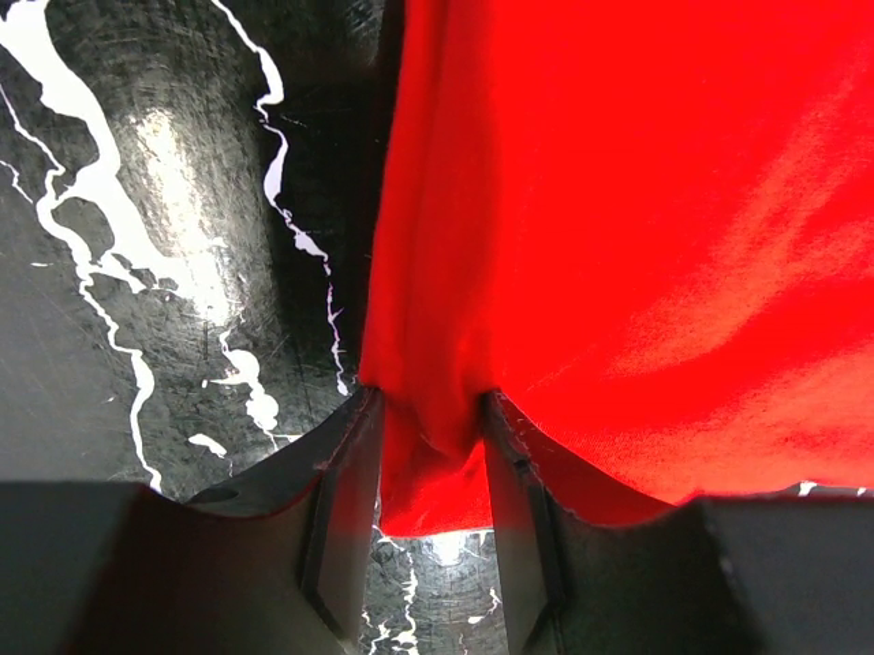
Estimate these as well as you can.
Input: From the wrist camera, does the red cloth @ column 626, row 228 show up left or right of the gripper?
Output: Right!
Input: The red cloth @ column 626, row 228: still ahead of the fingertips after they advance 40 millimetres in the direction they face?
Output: no
